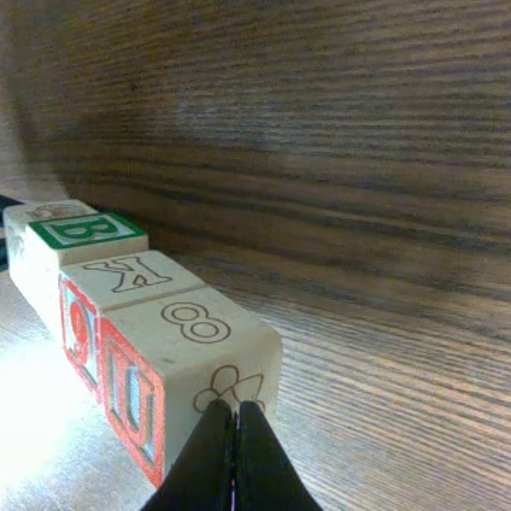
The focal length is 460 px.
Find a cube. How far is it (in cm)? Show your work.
Pixel: (107, 284)
Edge pixels: (65, 352), (157, 251)
Span in the image = √((157 - 65)² + (352 - 251)²) = 137 px
Physical span ≈ 3.8 cm
Distance from the camera = focal length × physical span / span in the image = 460 × 3.8 / 137 = 12.8 cm
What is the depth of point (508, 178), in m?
0.09
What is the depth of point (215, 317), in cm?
10.6
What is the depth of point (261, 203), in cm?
13.2
